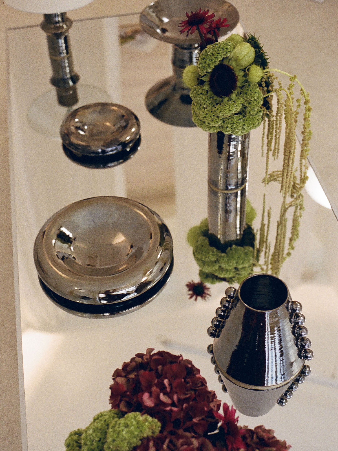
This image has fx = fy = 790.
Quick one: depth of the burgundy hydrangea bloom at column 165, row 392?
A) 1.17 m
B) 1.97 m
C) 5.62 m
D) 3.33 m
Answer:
A)
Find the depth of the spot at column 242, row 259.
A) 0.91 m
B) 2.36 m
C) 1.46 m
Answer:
C)
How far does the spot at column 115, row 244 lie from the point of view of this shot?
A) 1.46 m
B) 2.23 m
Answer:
A)
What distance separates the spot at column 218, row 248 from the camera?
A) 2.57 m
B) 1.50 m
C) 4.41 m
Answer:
B)
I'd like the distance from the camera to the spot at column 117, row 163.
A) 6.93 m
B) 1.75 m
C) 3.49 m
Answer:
B)
